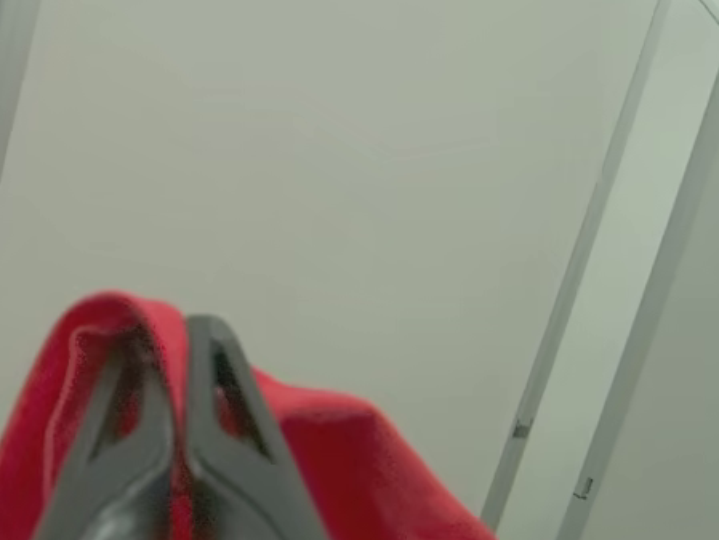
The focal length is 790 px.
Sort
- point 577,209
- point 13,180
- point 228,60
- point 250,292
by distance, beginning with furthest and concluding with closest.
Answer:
point 577,209
point 250,292
point 228,60
point 13,180

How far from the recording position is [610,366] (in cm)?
132.3

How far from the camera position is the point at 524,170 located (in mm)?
1107

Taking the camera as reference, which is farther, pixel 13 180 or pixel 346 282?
pixel 346 282

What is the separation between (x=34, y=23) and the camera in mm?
560

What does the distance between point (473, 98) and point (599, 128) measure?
316 millimetres

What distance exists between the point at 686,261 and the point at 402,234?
54.1 centimetres

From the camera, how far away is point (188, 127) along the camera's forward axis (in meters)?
0.694

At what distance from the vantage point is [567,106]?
115.0 cm

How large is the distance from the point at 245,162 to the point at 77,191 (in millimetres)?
180

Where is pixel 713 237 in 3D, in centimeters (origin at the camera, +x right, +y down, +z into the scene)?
(50.6, -4.5, 127.2)

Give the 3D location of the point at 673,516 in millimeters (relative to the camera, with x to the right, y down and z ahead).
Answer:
(449, 361, 1249)

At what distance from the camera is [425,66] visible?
35.80 inches

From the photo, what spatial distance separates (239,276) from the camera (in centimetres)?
78.1

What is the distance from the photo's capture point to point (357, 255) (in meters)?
0.904

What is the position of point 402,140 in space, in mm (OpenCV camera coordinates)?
(45, -144, 912)

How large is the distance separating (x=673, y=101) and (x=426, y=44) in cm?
50.2

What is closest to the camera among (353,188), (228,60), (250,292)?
(228,60)

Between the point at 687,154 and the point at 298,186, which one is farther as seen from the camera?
the point at 687,154

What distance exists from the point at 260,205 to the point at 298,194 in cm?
5.2

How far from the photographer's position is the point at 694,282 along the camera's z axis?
50.43 inches

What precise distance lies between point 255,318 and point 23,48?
0.360 m
